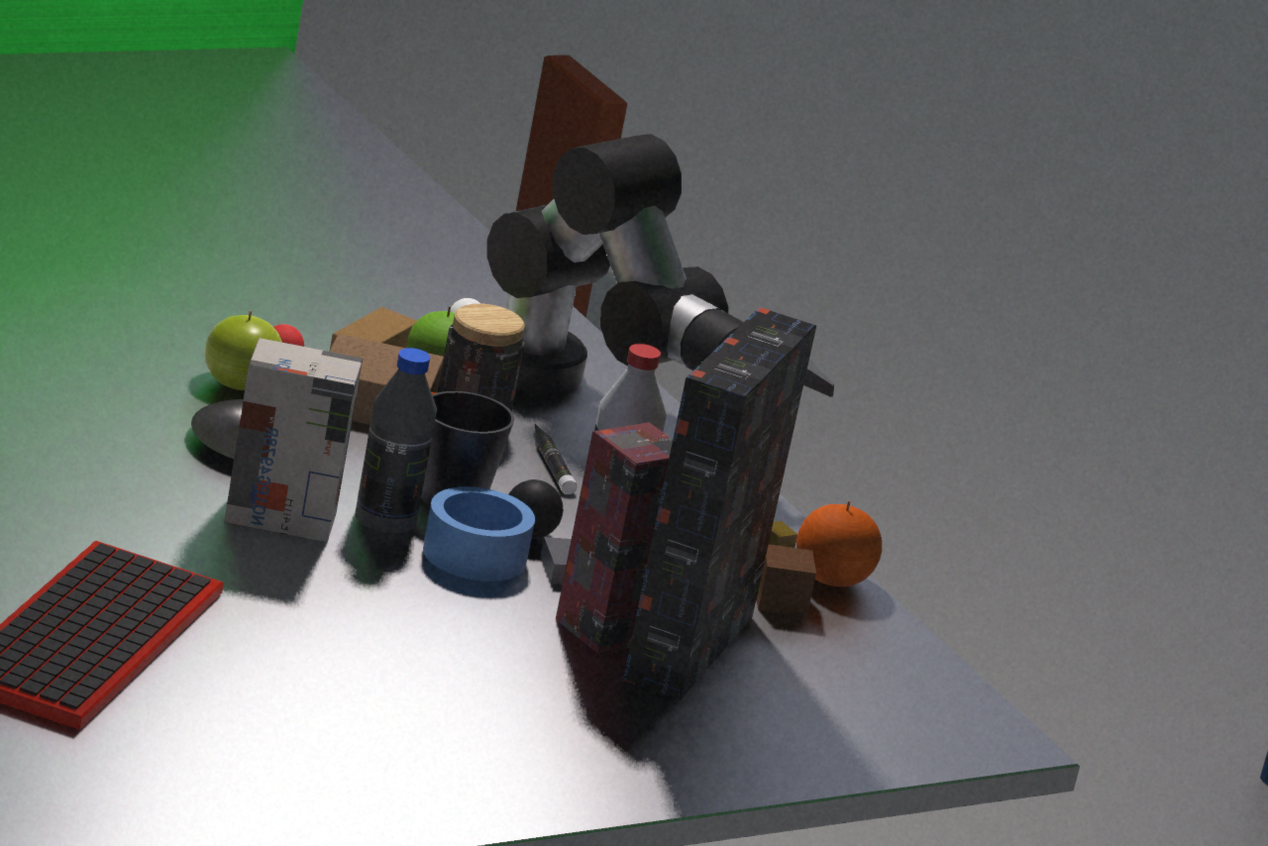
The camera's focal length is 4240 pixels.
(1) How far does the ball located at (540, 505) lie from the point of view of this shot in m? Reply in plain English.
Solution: About 4.05 m.
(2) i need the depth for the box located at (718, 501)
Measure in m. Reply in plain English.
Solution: The box located at (718, 501) sits about 3.76 m away.
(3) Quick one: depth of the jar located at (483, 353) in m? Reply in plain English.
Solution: The camera is 4.20 m from the jar located at (483, 353).
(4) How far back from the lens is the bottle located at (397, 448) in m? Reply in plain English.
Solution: 4.00 m.
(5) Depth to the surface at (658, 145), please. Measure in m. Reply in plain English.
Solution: Maybe 4.28 m.
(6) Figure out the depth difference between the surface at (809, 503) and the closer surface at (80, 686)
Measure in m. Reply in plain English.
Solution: 2.45 m farther.
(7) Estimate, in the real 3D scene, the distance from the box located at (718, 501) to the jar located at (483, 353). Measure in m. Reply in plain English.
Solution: Somewhere around 0.51 m.
